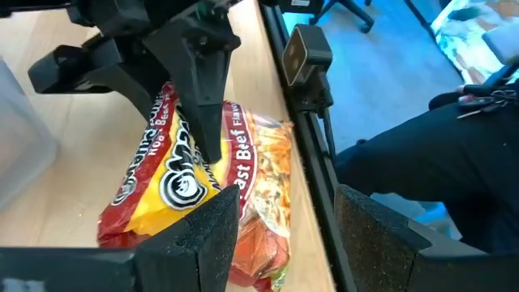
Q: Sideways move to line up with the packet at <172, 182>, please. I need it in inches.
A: Left by 2.0 inches
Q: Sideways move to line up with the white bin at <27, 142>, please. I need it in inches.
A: Left by 7.0 inches
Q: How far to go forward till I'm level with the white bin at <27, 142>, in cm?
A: 7.9 centimetres
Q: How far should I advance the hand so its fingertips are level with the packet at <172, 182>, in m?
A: 0.007 metres
